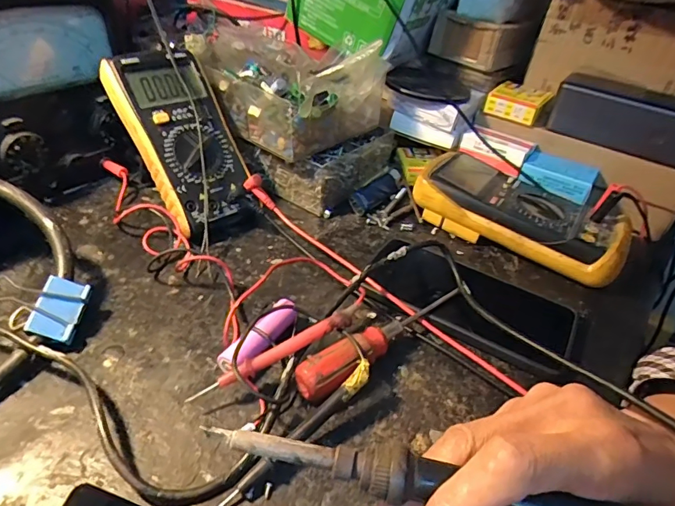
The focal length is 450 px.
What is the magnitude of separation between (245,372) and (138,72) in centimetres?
28.9

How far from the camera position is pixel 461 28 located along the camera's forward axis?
494 mm

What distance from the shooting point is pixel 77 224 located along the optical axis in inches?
16.24

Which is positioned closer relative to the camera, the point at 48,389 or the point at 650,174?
the point at 48,389

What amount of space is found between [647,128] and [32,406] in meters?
0.532

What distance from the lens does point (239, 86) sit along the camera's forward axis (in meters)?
0.425

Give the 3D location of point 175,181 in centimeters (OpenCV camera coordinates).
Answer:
(-14.0, -6.1, 39.2)

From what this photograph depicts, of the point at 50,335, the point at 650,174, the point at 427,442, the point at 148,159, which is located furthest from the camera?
the point at 650,174

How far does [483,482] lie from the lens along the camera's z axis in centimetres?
16.0

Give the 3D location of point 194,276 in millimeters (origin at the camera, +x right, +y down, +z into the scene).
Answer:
(-117, 19, 369)

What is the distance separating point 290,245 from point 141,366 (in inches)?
6.42

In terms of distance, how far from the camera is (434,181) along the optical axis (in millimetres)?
424

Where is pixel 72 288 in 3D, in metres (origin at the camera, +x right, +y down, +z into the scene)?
(-0.182, 0.024, 0.313)

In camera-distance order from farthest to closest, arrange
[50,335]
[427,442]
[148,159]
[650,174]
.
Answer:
[650,174] → [148,159] → [50,335] → [427,442]

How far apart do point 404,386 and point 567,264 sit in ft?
0.624

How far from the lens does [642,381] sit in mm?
274

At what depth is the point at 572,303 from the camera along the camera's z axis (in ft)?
1.225

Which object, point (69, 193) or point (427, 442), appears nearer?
point (427, 442)

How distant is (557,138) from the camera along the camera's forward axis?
0.465 meters

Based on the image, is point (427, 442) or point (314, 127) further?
point (314, 127)

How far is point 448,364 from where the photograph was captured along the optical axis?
311 millimetres

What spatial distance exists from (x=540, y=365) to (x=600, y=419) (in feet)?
0.392

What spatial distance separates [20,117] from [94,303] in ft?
0.619
